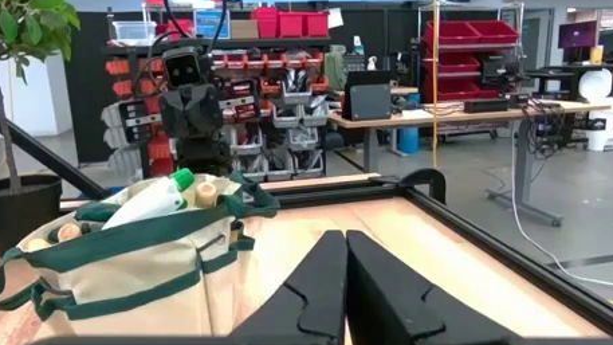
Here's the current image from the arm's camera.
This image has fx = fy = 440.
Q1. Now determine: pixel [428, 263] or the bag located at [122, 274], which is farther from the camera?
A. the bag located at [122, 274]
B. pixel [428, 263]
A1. B.

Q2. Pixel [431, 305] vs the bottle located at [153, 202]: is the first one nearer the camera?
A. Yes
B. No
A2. A.

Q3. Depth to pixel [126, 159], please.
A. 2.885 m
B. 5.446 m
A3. A.

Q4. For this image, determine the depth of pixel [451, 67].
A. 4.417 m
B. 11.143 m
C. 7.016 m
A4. A.

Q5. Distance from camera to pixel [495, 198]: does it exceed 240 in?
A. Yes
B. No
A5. B.

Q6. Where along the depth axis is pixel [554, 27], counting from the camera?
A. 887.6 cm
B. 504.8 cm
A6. B.

